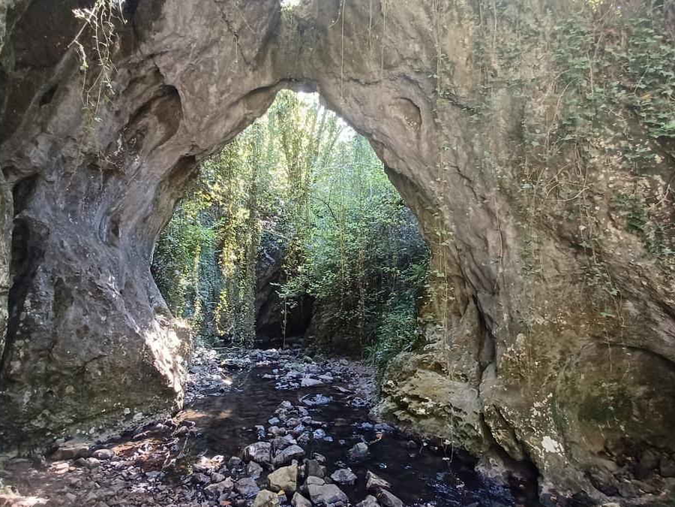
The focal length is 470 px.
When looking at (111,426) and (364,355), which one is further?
(364,355)

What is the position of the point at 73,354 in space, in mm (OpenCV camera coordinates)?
(-3112, 1190, 5309)

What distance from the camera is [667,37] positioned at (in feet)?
14.8

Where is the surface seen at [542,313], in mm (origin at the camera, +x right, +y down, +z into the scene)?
(2201, 647, 5175)

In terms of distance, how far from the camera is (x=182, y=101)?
23.0 feet

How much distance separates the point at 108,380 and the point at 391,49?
223 inches

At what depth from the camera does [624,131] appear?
183 inches

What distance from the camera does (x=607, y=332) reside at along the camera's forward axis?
4.87 metres

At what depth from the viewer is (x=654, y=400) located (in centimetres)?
488

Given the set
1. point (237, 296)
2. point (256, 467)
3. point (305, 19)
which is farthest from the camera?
point (237, 296)

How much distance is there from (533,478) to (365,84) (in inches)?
210

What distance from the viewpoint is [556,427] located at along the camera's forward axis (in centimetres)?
489

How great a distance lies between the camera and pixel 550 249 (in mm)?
5169

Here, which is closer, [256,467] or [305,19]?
[256,467]

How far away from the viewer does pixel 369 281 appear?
1097cm

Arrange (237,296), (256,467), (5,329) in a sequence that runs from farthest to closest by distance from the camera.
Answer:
(237,296)
(256,467)
(5,329)

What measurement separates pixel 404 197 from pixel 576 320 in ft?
10.4

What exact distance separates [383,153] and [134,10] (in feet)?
13.0

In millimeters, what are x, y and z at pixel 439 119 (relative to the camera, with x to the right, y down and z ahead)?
(1295, -1705, 6045)

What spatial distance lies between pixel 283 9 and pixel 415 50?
2225 mm

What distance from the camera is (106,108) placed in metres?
6.35

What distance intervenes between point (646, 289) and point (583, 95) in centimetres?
198

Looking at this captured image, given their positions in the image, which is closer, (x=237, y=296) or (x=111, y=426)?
(x=111, y=426)
